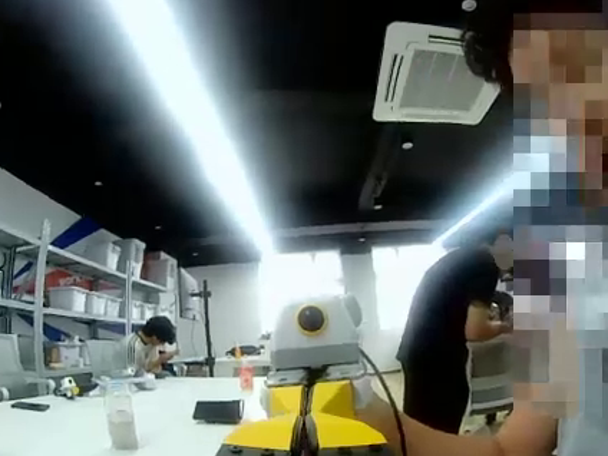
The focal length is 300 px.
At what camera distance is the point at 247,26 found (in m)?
1.552

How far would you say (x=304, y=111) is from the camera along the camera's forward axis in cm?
240.2

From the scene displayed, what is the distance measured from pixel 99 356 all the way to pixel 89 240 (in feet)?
6.522

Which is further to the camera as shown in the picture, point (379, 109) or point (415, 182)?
point (415, 182)

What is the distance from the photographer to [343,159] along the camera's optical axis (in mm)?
3121

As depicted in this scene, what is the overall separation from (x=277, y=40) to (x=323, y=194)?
234.2 cm

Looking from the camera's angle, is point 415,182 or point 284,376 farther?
point 415,182

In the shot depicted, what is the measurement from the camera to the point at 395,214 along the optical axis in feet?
14.657

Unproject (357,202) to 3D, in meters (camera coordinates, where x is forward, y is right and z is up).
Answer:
(4.104, 0.731, 0.354)

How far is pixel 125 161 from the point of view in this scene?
2596 millimetres

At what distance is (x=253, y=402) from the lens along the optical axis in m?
1.054

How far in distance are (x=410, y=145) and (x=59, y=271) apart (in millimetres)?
4016

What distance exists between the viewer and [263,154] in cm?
294.6

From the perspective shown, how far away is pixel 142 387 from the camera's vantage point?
1.229 meters

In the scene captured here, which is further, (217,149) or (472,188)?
(472,188)

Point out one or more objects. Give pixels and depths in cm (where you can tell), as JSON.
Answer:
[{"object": "long light strip", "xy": [174, 101]}, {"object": "seated person", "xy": [159, 342], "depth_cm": 220.4}]

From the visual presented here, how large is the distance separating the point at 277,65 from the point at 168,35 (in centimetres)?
81.0

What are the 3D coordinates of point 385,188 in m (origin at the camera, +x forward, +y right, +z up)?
(3.692, 1.007, 0.514)
